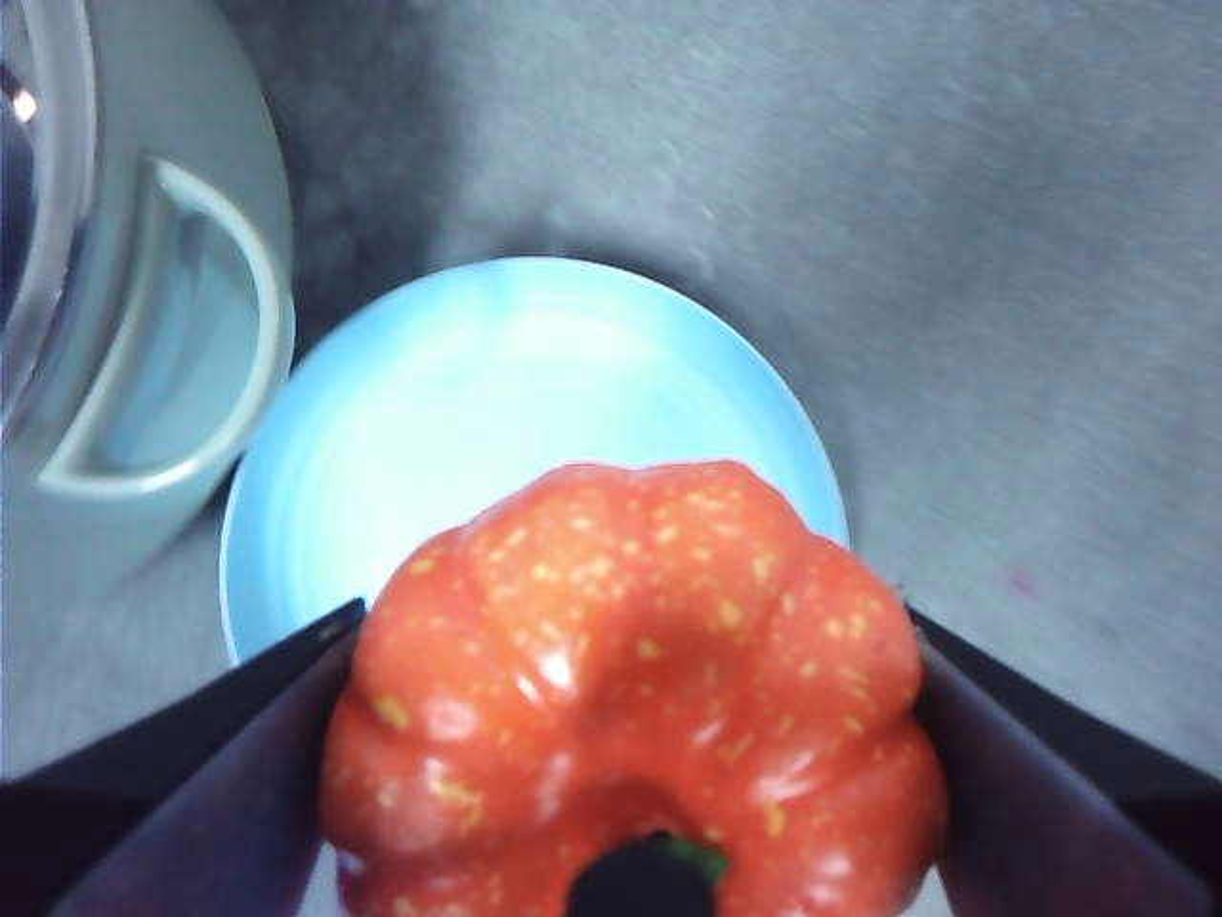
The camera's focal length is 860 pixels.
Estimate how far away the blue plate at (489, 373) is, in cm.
27.7
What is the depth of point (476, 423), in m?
0.301
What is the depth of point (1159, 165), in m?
0.316
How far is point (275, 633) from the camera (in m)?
0.289
